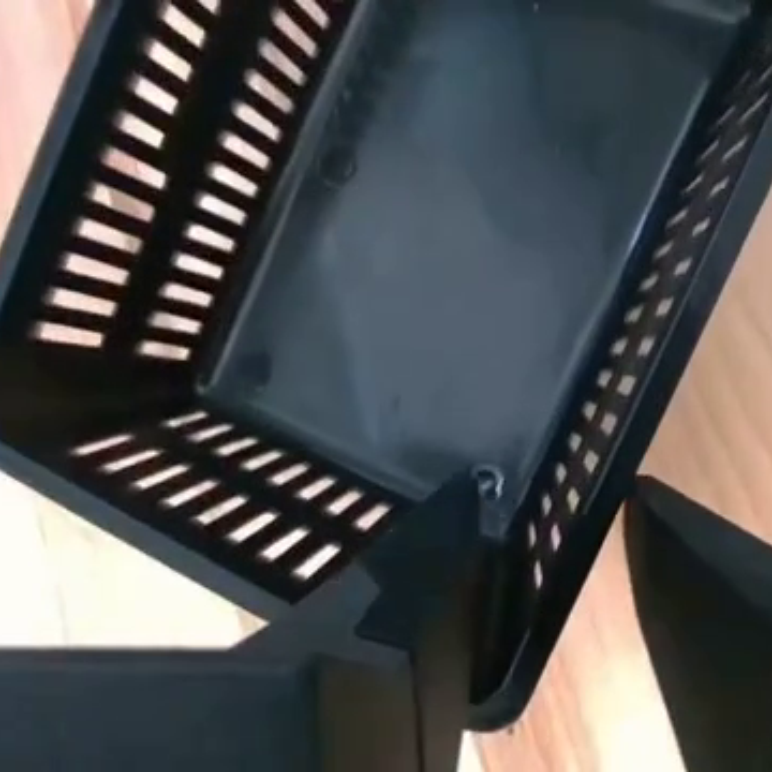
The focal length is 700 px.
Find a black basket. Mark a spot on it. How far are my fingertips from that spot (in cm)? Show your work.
Where the fingertips would meet: at (548, 514), depth: about 11.0 cm
Black basket: at (380, 224), depth: about 16.9 cm
Forward = object depth - fingertip depth = 16.9 - 11.0 = 5.9 cm
Right of the fingertips: about -3.5 cm
Down from the fingertips: about -6.0 cm
Distance = sqrt(forward^2 + right^2 + down^2) = sqrt(5.9^2 + (-3.5)^2 + (-6.0)^2) = 9.1 cm
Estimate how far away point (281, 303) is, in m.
0.173
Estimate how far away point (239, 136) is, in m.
0.156
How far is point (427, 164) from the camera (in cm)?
16.7
